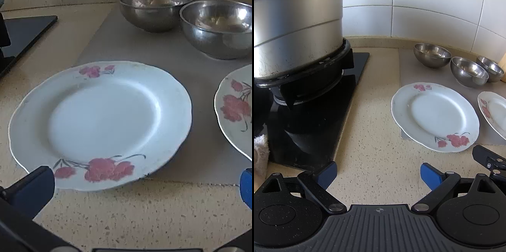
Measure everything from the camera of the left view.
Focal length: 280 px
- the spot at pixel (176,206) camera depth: 20.3cm
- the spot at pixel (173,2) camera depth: 40.7cm
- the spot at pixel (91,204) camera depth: 21.4cm
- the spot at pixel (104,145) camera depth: 25.5cm
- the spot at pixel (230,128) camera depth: 23.1cm
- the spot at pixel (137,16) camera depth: 37.2cm
